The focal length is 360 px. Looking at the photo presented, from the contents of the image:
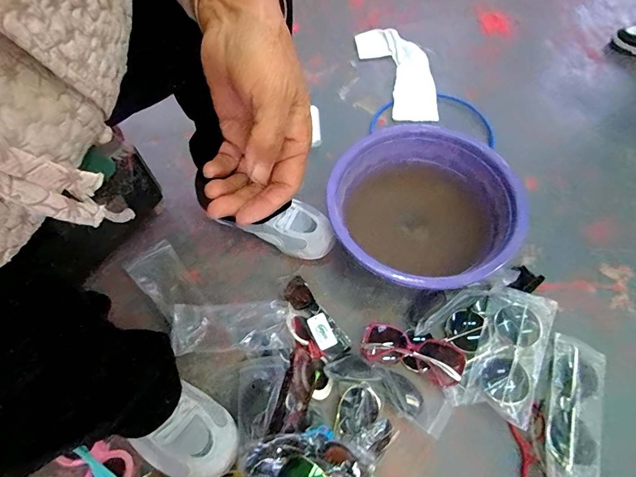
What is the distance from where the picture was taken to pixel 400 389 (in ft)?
1.59

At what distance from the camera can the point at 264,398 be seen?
487 mm

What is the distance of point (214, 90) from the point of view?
239 mm

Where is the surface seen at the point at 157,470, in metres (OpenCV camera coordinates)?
(-0.203, 0.294, 0.450)

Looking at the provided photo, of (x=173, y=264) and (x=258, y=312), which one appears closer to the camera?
(x=258, y=312)

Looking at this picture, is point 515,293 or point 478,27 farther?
point 478,27

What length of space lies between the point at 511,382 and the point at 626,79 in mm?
879

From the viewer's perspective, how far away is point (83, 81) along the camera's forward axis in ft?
0.59

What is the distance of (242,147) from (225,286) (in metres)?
0.38

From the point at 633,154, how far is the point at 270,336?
2.818 ft

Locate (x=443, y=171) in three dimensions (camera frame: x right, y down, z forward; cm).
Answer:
(22.7, -12.0, 64.3)

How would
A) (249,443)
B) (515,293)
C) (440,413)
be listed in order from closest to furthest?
(249,443) < (440,413) < (515,293)

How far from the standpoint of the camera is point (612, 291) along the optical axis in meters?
0.60

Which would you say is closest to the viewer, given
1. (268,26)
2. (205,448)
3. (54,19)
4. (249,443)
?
(54,19)

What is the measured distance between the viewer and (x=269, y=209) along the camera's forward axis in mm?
226

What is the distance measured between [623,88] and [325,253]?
868mm

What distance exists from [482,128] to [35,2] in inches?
31.53

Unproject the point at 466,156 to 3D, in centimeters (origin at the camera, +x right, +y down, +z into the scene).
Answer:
(25.9, -14.4, 62.0)

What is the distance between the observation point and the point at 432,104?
0.81m

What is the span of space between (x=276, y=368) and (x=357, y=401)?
0.394 ft

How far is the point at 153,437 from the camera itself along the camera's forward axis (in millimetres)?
438

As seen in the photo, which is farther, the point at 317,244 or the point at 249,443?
the point at 317,244

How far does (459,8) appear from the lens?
111.7cm
